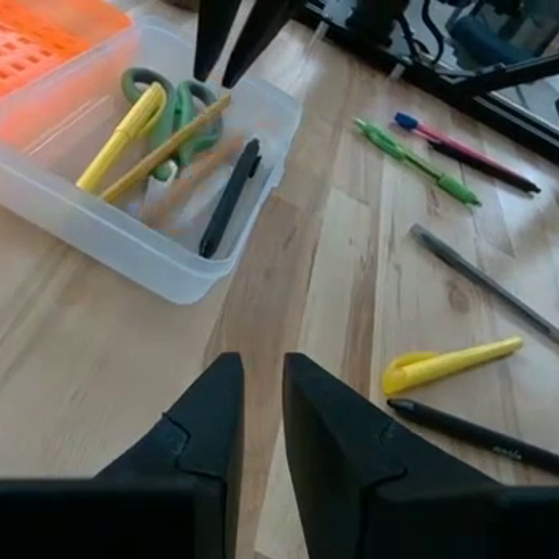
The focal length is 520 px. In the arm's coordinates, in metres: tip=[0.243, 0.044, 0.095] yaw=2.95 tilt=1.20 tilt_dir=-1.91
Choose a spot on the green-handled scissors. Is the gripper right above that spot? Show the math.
Green-handled scissors: pixel (183, 115)
Going straight down, the gripper lands at: (145, 553)
Offset right in the picture ≈ -0.012 m (measured parallel to the ground, though from here the point appears right of the landing spot)
Offset up in the picture ≈ 0.266 m
Picture right, in the arm's axes = (cos(yaw), sin(yaw)) = (cos(2.95), sin(2.95)) = (-0.982, 0.190)
Picture up, in the arm's axes = (-sin(yaw), cos(yaw)) = (-0.190, -0.982)
Move = offset right × picture right + offset up × picture up = -0.012 × (-0.982, 0.190) + 0.266 × (-0.190, -0.982) = (-0.039, -0.263) m
Target = tip + move = (0.243, 0.044) + (-0.039, -0.263) = (0.204, -0.219) m
Distance to move = √((-0.039)² + (-0.263)²) = 0.266 m
Lined up (within 0.02 m)? 0.266 ≥ 0.02, so no
